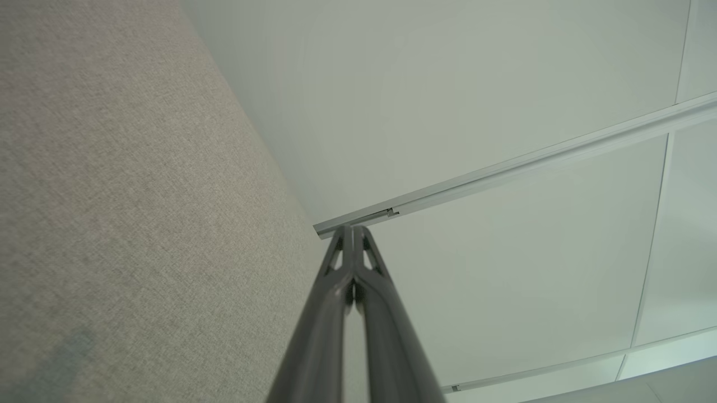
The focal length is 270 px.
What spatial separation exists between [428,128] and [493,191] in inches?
11.16

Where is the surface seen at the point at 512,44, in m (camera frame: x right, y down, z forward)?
(0.343, -0.376, 0.603)

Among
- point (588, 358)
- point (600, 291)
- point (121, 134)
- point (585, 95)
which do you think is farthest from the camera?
point (588, 358)

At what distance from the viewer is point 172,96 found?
0.252m

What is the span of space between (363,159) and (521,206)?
19.86 inches

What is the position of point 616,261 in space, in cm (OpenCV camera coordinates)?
(91.3, 18.0, 94.2)

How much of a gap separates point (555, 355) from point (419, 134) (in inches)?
50.09

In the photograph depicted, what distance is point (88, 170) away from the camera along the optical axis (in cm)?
15.7

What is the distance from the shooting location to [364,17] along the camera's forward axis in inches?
22.75

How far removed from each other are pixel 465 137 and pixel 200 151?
64.2 centimetres

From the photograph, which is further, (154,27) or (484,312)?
(484,312)

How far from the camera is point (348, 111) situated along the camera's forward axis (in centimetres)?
68.1

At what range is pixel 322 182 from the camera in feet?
2.562

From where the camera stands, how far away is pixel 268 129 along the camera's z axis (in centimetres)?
70.2

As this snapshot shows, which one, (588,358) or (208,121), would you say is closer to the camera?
(208,121)

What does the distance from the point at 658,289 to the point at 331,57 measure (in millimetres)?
1453

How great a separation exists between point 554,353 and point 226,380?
1.530 meters

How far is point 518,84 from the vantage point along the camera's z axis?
648mm

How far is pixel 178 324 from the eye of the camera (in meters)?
0.182

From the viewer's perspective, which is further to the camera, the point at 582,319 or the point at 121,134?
the point at 582,319

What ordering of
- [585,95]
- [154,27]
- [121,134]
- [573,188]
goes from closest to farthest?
[121,134]
[154,27]
[585,95]
[573,188]

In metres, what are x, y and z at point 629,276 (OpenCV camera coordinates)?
(1.007, 0.243, 0.981)

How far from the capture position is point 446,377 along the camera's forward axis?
1.303 metres
